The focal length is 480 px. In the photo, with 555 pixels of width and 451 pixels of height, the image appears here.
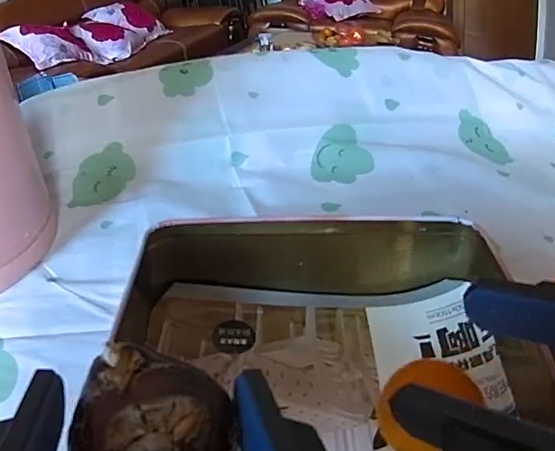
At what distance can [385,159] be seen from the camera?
0.348 meters

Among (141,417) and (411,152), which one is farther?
(411,152)

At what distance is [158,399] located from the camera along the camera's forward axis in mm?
99

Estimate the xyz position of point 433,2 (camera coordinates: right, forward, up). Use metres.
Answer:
(1.322, 3.327, 1.717)

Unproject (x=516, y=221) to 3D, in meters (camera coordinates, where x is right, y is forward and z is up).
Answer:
(0.162, 0.290, 0.006)

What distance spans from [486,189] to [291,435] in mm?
282

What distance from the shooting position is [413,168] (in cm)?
34.2

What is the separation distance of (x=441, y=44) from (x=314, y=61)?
3073mm

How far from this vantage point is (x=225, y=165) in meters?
0.337

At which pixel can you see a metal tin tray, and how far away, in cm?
(308,236), 20.4 cm

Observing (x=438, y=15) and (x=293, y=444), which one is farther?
(x=438, y=15)

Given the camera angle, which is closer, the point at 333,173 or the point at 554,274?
the point at 554,274

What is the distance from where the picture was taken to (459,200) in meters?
0.309

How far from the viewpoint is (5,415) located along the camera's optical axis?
6.20 inches

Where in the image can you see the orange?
[412, 441]

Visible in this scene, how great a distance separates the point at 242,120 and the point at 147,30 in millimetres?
2725

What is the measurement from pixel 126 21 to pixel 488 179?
2.772m

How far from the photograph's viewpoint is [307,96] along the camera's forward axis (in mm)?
375

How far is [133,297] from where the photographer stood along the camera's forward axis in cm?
16.6
